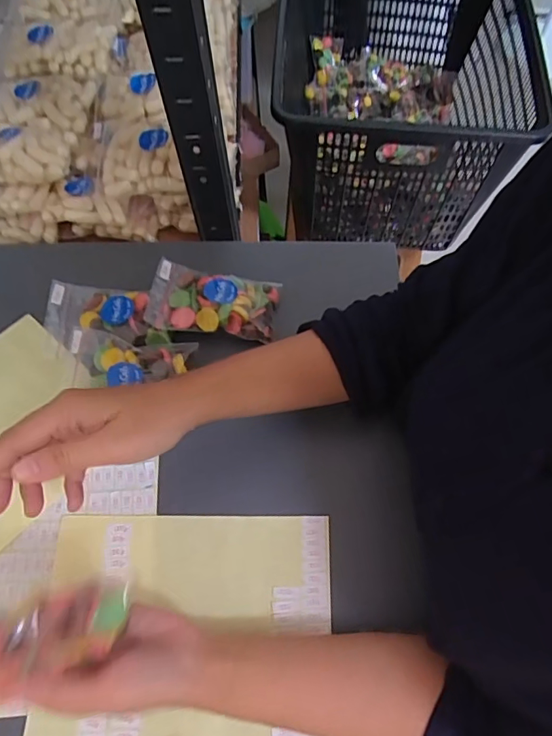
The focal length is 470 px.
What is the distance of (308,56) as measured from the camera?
113.8cm

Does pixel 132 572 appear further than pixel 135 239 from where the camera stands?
No

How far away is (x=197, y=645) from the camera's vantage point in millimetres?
283

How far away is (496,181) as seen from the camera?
0.829m

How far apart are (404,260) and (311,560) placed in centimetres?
94.3

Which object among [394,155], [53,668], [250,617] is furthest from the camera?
[394,155]

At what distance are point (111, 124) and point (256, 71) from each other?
92.2 cm

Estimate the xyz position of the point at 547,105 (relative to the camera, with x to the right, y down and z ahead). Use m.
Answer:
(0.431, -0.409, 0.768)

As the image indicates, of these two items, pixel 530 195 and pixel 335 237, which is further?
pixel 335 237

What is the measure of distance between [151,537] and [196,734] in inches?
5.46

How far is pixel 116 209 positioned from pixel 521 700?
0.518 meters

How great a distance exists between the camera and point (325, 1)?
1104 millimetres

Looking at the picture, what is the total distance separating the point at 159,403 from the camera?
290mm

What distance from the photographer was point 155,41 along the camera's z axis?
0.354 metres

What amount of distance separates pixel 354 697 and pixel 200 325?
30.7 cm

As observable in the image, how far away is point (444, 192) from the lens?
0.854 metres

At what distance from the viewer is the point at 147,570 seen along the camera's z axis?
13.69 inches

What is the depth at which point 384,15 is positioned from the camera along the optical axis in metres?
1.128

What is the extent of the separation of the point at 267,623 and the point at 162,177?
41.6cm

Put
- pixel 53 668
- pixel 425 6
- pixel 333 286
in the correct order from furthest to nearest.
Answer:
1. pixel 425 6
2. pixel 333 286
3. pixel 53 668

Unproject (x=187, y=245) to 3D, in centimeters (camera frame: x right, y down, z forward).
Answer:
(-8.7, -12.0, 49.6)

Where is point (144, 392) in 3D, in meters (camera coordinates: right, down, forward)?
(-0.080, 0.017, 0.294)

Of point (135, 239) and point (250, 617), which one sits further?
point (135, 239)
